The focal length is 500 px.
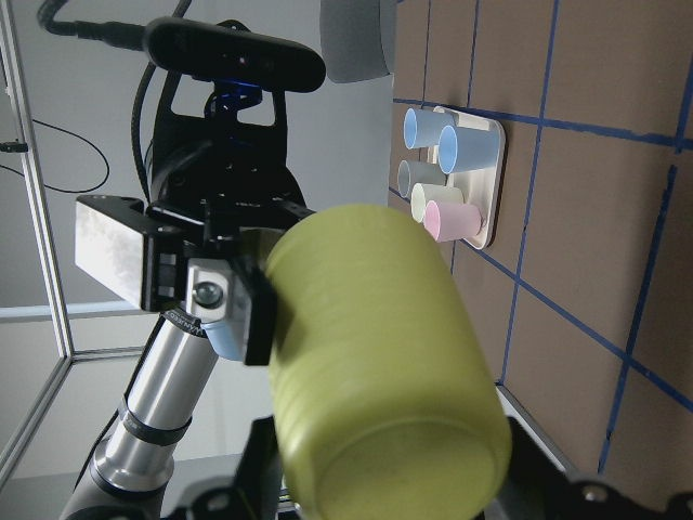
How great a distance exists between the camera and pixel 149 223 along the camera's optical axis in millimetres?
174

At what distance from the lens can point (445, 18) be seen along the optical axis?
99.8cm

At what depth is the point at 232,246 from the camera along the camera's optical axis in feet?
0.595

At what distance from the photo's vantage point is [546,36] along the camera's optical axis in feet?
2.232

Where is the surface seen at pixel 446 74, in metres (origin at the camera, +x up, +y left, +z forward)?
(0.372, -0.196, 1.007)

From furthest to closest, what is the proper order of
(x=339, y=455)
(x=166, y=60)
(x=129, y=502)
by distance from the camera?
(x=129, y=502)
(x=166, y=60)
(x=339, y=455)

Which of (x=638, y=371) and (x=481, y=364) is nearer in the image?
(x=481, y=364)

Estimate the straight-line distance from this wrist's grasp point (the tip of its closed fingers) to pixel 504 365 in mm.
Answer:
738

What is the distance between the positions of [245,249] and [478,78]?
796 mm

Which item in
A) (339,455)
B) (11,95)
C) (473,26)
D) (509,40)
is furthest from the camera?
(11,95)

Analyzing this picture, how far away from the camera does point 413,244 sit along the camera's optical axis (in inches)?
6.30

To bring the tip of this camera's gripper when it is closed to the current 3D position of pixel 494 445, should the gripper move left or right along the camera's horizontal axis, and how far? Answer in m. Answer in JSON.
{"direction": "right", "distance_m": 0.023}

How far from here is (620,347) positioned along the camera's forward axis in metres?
0.575

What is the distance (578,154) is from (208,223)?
569 millimetres

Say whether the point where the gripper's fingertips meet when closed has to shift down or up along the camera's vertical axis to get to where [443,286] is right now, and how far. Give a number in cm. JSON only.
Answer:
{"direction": "up", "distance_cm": 5.0}

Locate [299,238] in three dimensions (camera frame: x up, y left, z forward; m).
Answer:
(0.007, 0.016, 0.165)

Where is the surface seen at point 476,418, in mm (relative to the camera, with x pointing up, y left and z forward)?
(-36, -29, 115)

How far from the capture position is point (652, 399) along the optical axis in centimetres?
53.4

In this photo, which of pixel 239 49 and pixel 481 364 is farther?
pixel 239 49

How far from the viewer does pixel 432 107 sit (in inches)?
42.70

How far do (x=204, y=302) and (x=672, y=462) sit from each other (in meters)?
0.554

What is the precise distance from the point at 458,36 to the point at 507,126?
0.264 m

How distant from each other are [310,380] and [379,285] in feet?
0.108

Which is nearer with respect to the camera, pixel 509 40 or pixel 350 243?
pixel 350 243

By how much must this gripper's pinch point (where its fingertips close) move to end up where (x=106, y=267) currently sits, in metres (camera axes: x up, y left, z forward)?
(0.055, 0.094, 0.010)

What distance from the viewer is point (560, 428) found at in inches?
27.51

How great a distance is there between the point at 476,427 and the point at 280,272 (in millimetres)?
76
